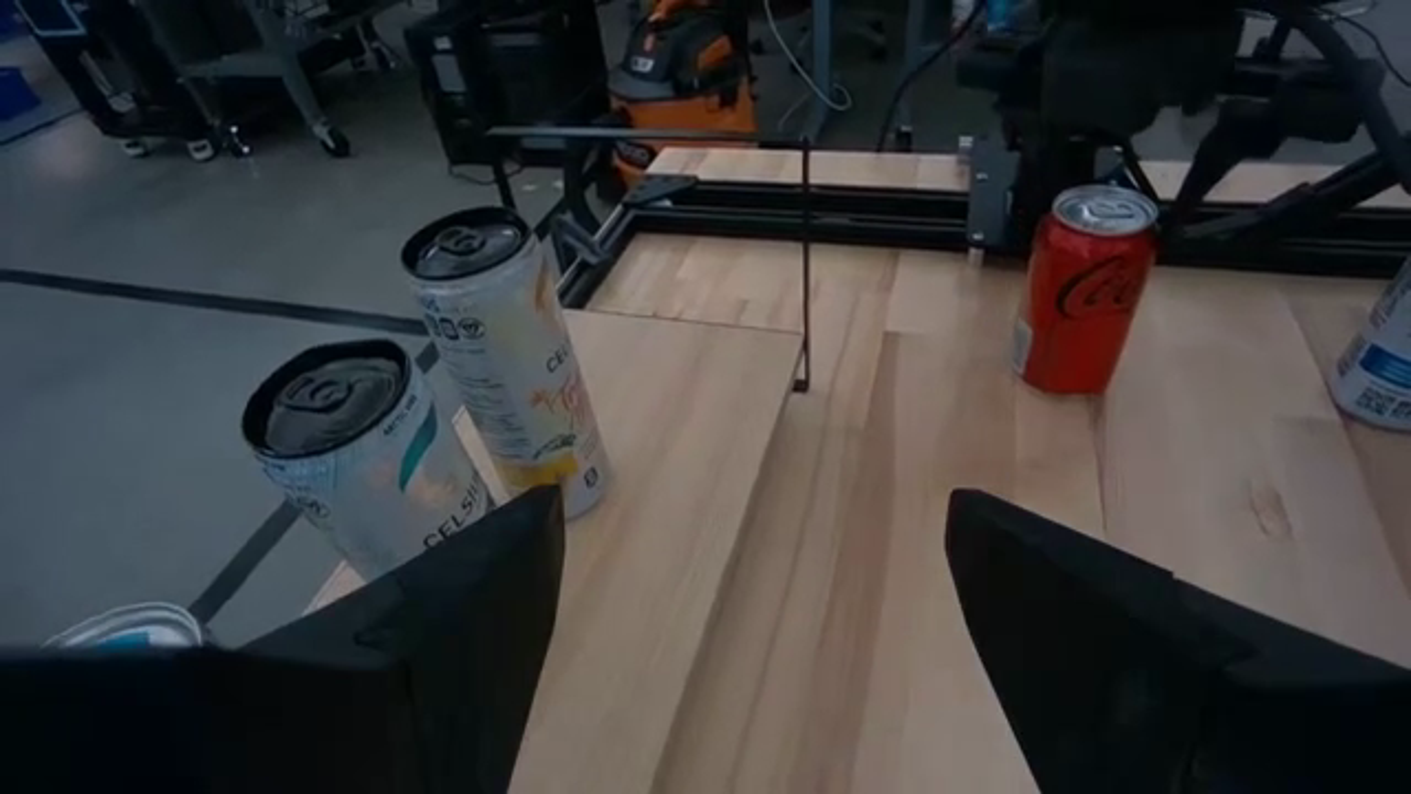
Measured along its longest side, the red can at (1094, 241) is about 130 mm.
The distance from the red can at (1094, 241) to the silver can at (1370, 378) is 187 mm.
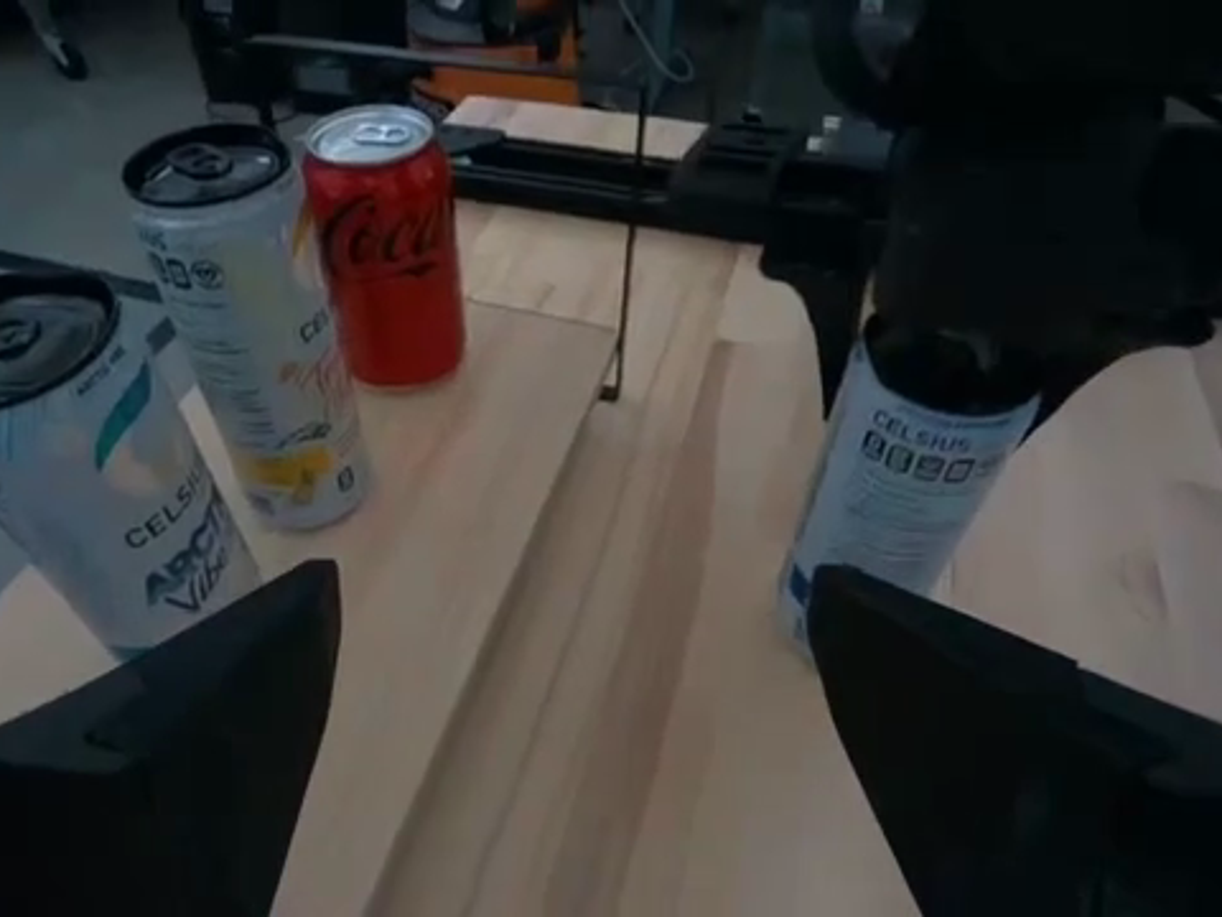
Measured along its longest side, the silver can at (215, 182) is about 157 mm.
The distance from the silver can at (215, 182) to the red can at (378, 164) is 92 mm.
